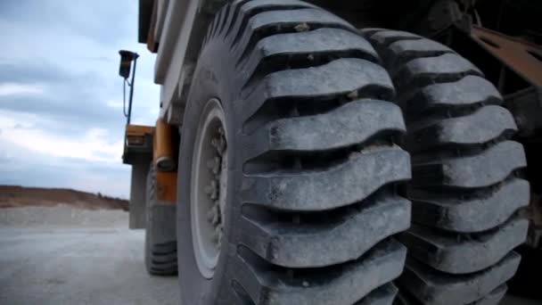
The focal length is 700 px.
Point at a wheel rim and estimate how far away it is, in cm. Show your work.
Location: (208, 186)
Edges: (206, 277), (213, 99)
Apparent size = √((213 - 206)² + (277 - 99)²) = 178 px
True size ≈ 82.8 cm
Distance from the camera = focal length × true size / apparent size = 700 × 82.8 / 178 = 325.6 cm
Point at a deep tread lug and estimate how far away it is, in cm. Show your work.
Location: (329, 235)
Edges: (252, 250), (409, 218)
Apparent size = √((409 - 252)² + (250 - 218)²) = 160 px
True size ≈ 50.8 cm
Distance from the camera = focal length × true size / apparent size = 700 × 50.8 / 160 = 222.2 cm
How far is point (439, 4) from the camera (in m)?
3.039
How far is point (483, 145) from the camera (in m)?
2.569
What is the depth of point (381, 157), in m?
2.310
